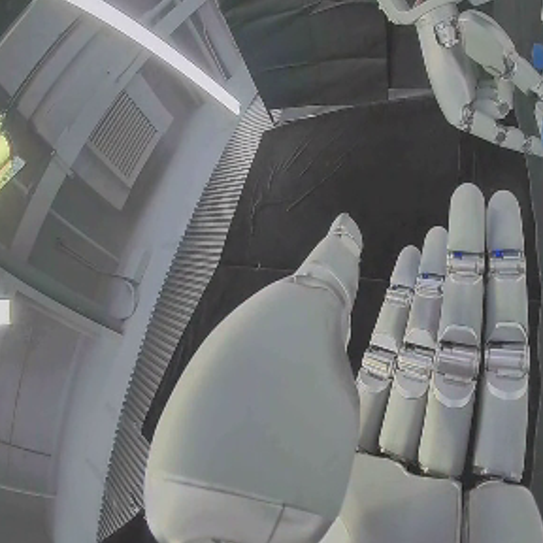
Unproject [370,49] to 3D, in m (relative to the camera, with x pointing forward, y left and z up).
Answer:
(0.926, -0.388, 0.796)

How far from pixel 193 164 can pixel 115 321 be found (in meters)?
1.115

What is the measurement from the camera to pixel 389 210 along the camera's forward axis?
79.1 cm

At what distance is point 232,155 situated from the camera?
1.746 meters

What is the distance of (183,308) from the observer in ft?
4.410

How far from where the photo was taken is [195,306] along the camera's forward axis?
1.291m

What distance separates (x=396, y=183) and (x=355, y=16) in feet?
2.065

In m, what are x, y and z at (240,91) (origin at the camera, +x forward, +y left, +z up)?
(2.228, 0.336, 1.340)

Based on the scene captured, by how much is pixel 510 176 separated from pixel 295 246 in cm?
79.4

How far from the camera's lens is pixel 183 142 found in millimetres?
2187

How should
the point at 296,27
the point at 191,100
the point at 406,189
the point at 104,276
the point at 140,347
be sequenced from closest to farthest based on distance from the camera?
the point at 406,189
the point at 296,27
the point at 140,347
the point at 104,276
the point at 191,100

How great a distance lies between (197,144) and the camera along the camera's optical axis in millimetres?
2152

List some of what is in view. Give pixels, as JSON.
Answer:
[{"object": "flat palm", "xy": [436, 396]}]

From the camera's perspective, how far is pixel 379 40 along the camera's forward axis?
878 mm

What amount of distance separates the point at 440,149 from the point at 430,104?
24.8cm

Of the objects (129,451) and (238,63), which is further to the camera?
(238,63)

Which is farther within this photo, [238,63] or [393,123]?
[238,63]

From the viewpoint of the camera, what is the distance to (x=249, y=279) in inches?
43.39
